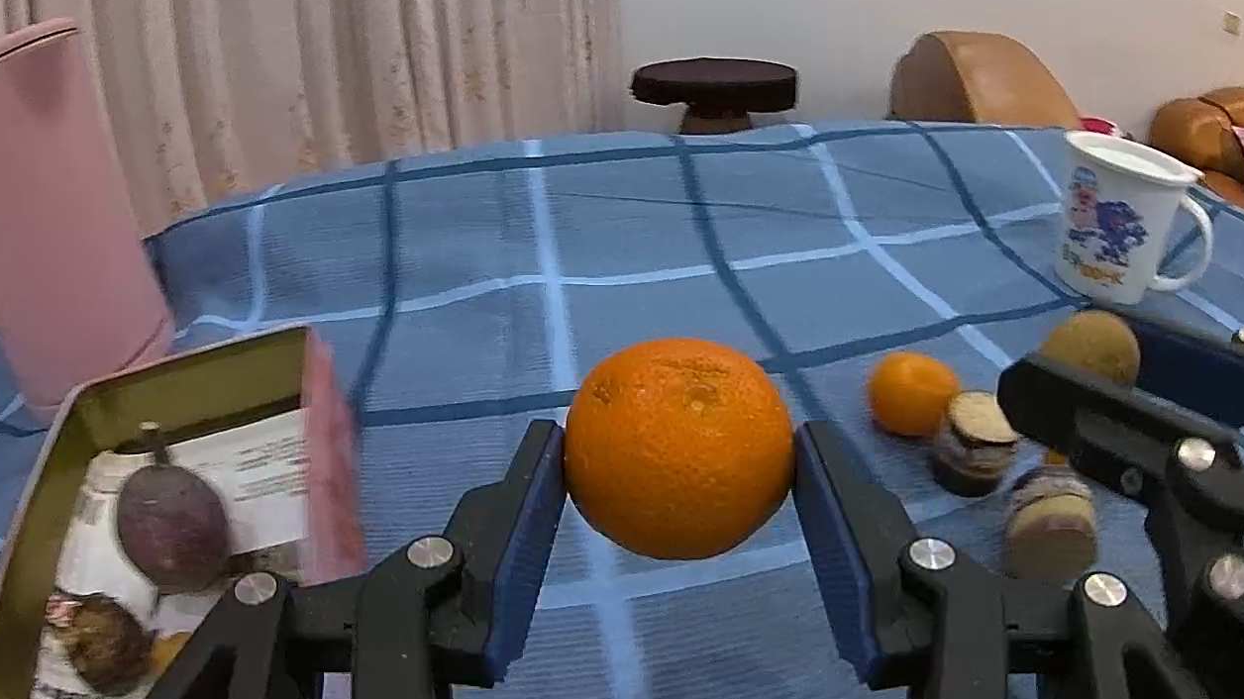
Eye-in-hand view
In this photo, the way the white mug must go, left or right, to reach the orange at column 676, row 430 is left.
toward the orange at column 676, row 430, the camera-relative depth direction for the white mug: closer
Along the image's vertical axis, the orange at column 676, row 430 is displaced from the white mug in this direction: down.
